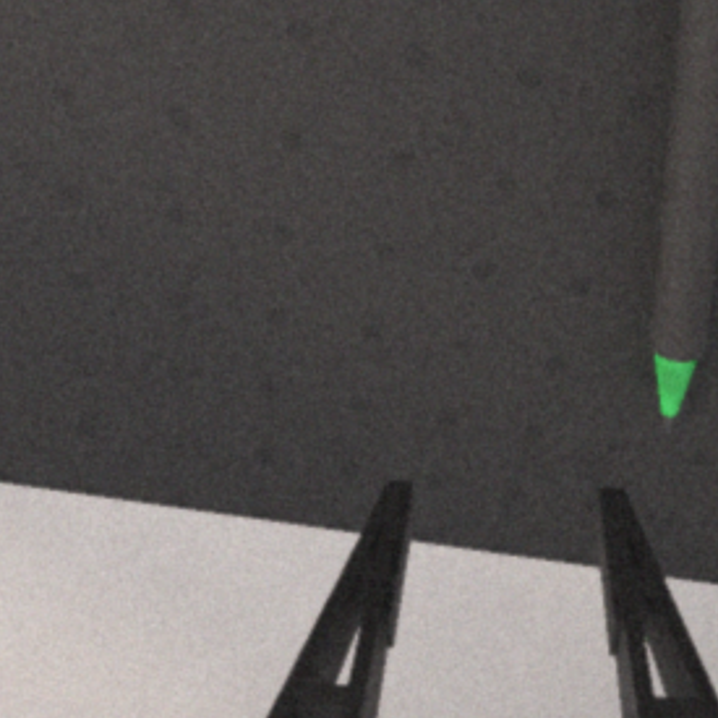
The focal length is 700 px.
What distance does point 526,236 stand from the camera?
16.0cm

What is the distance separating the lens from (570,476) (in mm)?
206

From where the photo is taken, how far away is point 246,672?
0.936ft

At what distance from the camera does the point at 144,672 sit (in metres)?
0.292

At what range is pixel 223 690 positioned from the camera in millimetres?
294

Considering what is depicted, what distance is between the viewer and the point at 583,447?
199 mm

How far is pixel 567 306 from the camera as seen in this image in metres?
0.171
